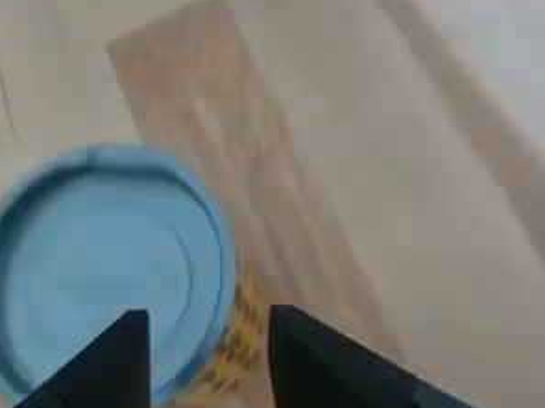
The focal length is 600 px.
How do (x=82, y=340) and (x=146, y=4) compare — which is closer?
(x=82, y=340)

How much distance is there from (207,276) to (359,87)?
9.5 centimetres

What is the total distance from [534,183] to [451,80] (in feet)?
0.124

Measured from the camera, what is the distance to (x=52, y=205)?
0.130m

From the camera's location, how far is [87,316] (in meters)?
0.122

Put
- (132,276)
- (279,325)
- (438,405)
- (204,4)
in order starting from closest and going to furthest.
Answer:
(438,405)
(279,325)
(132,276)
(204,4)

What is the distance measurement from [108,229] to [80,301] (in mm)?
17

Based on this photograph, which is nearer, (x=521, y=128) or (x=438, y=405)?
(x=438, y=405)

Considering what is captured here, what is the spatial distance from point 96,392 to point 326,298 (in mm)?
106

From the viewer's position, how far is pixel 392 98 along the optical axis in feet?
0.619

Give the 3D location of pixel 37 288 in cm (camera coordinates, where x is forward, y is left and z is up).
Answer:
(12.5, 5.2, -1.9)

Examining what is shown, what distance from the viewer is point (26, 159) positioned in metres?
0.195

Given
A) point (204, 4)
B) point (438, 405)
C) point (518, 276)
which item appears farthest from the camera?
point (204, 4)

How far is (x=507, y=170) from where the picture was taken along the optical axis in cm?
17.6

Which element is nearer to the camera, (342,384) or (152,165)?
(342,384)

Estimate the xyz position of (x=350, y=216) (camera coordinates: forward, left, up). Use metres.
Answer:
(0.176, -0.021, -0.004)

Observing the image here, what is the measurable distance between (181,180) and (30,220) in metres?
0.038

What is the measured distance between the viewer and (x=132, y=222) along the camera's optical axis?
4.99 inches

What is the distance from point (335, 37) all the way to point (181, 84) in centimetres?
5.1

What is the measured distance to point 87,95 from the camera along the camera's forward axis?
0.203 metres

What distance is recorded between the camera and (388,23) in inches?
7.83

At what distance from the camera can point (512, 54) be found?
190 millimetres

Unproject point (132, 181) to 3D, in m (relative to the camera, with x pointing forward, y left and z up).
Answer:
(0.129, 0.031, 0.005)
